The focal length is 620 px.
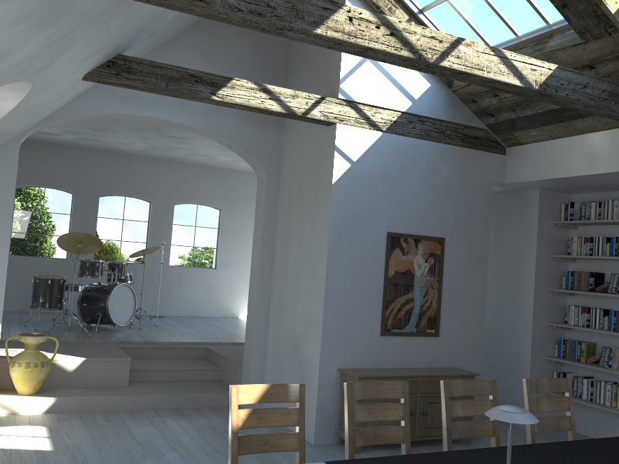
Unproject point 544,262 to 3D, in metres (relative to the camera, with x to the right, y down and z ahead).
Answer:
(2.74, 0.36, 7.31)

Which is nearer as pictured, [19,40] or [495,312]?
[19,40]

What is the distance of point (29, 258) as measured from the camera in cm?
1066

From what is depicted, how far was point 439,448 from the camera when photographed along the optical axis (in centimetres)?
613

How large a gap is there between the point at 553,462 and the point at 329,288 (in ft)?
9.64

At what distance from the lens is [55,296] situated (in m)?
8.70

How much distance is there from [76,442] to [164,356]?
277cm

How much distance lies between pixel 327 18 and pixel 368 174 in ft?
8.51

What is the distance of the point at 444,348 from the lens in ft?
21.8

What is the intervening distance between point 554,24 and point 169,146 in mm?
6460

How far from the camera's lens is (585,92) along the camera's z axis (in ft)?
15.7

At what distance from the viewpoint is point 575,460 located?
11.3 ft

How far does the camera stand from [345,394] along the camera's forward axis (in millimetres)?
3811

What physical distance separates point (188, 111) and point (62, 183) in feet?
17.2

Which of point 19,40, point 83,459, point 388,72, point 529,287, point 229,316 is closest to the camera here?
point 19,40

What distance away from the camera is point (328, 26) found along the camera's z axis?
377 cm

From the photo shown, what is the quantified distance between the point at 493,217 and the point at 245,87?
3.87m

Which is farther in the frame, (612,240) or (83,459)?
(612,240)

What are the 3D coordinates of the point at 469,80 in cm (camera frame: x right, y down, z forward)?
(114, -108, 445)

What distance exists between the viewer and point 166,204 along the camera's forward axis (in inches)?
463

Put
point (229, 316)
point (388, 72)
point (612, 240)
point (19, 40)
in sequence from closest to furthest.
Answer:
point (19, 40)
point (388, 72)
point (612, 240)
point (229, 316)

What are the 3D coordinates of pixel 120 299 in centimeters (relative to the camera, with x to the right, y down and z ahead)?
(-277, 99, 912)

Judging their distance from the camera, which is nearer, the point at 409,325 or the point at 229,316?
the point at 409,325
